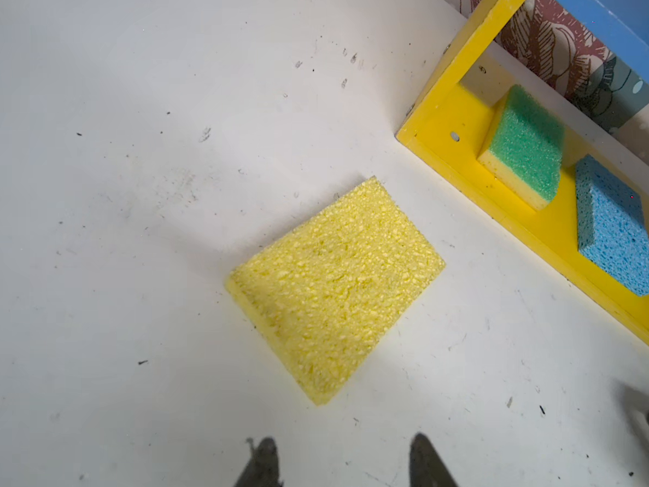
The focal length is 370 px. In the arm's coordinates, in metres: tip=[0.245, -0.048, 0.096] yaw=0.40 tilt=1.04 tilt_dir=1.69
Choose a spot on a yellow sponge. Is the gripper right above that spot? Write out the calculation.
Yellow sponge: pixel (334, 284)
Spot straight below the gripper: (252, 459)
Error right in the image ≈ 0.032 m
Error up in the image ≈ 0.079 m
Image right, in the arm's axes = (cos(yaw), sin(yaw)) = (cos(0.40), sin(0.40)) = (0.921, 0.389)
Image up, in the arm's axes = (-sin(yaw), cos(yaw)) = (-0.389, 0.921)
Move = error right * image right + error up * image up = 0.032 * (0.921, 0.389) + 0.079 * (-0.389, 0.921) = (-0.001, 0.085) m
New position = tip + move = (0.245, -0.048) + (-0.001, 0.085) = (0.244, 0.037) m
Length of the move = sqrt((-0.001)^2 + 0.085^2) = 0.085 m
Lined up (within 0.02 m)? 0.085 >= 0.02, so no
